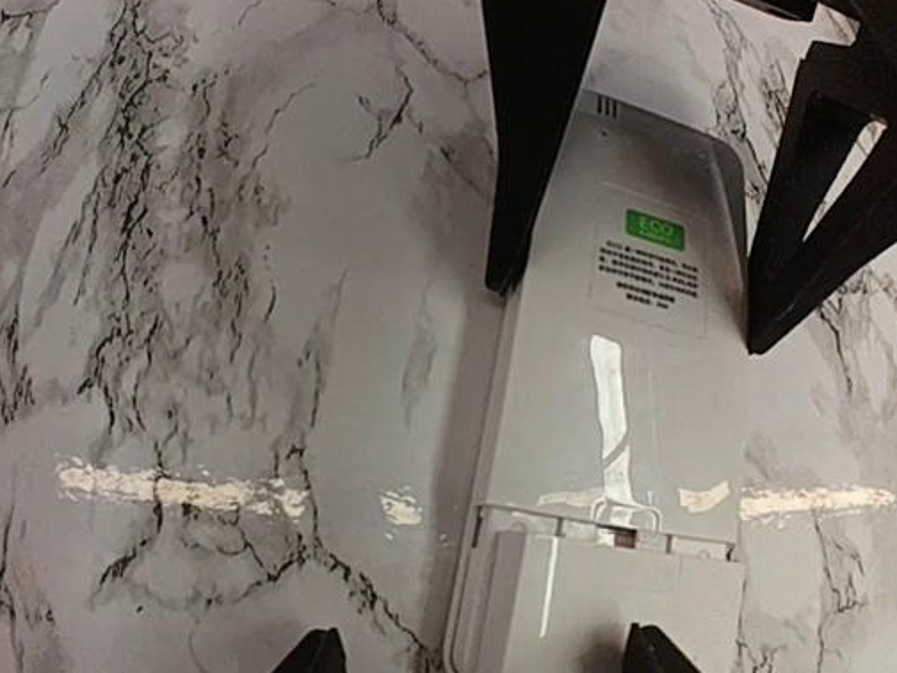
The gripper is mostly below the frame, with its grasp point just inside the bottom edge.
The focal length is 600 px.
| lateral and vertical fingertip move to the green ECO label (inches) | right: 1.5, up: 2.3 |
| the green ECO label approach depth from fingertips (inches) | 2.5 |
